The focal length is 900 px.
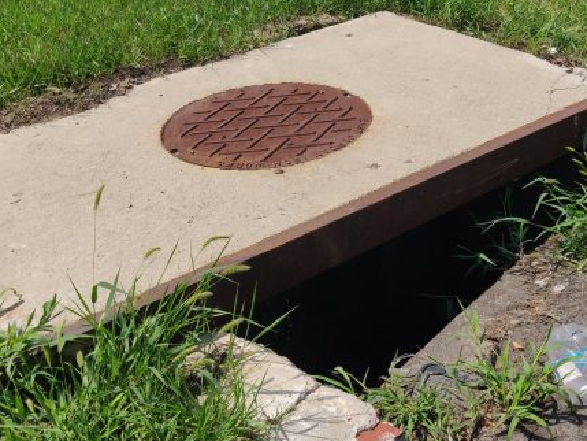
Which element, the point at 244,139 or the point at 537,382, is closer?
the point at 537,382

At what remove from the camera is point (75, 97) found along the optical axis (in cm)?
383

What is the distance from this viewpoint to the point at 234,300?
252 cm

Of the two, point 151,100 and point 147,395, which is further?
point 151,100

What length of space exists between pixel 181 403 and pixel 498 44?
2770 millimetres

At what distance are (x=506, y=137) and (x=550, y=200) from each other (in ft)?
1.37

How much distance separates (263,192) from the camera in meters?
2.95

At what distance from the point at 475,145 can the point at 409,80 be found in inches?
27.1

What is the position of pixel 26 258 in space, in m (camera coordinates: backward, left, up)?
(-2.69, 0.79, -0.11)

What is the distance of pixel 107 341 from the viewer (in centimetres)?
219

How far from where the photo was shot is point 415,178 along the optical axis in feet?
9.67

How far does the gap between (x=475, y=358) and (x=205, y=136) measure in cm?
136

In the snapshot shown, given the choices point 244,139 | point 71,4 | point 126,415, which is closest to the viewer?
point 126,415

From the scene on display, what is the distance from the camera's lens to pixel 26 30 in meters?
4.46

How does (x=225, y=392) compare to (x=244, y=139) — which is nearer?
(x=225, y=392)

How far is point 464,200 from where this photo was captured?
3061mm

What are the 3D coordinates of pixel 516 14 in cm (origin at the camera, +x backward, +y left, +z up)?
(-444, -111, 103)

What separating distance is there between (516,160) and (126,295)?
1522 mm

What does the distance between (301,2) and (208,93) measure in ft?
3.81

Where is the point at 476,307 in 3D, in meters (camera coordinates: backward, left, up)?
(-2.91, -0.60, -0.28)

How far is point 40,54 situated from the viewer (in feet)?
13.3

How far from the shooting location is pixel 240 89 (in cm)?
378

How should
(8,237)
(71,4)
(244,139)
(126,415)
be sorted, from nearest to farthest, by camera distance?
(126,415)
(8,237)
(244,139)
(71,4)
